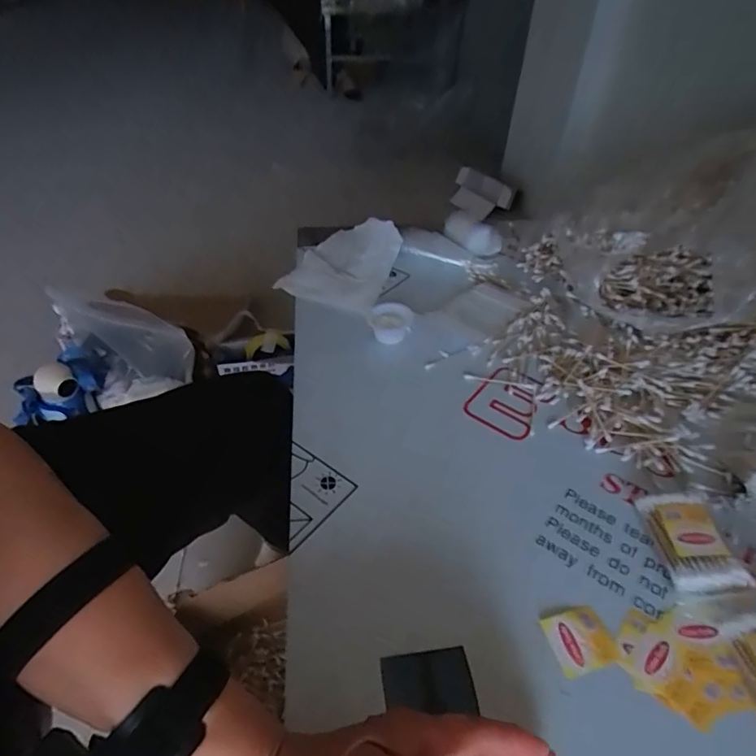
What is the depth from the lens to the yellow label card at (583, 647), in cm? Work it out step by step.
Edges: (566, 608), (595, 671)
Physical size parallel to the image plane ≈ 4.9 cm
Size in pixels = sqrt((595 - 566)^2 + (671 - 608)^2) = 69 px
Focal length ≈ 500 px
Depth = focal length * physical size / size in pixels = 500 * 4.9 / 69 = 35.5 cm
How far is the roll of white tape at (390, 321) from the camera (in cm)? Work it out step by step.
Edges: (368, 322), (413, 322)
Physical size parallel to the image plane ≈ 5.4 cm
Size in pixels = 413 - 368 = 45 px
Depth = focal length * physical size / size in pixels = 500 * 5.4 / 45 = 60.0 cm
